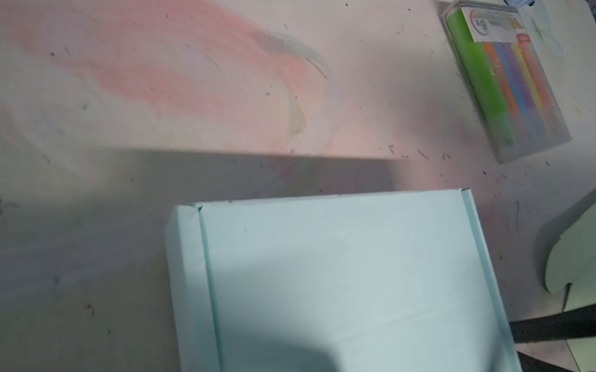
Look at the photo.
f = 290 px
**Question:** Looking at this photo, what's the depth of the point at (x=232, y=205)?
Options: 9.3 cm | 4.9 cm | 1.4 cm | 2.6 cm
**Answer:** 9.3 cm

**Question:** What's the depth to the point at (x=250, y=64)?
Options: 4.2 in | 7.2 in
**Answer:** 7.2 in

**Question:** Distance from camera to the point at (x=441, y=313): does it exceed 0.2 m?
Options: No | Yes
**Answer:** No

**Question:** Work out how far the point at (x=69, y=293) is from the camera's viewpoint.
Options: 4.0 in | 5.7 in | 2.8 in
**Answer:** 4.0 in

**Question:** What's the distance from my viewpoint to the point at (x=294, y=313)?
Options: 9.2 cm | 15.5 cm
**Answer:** 9.2 cm

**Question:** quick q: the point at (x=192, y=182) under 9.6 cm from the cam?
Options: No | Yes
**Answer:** No

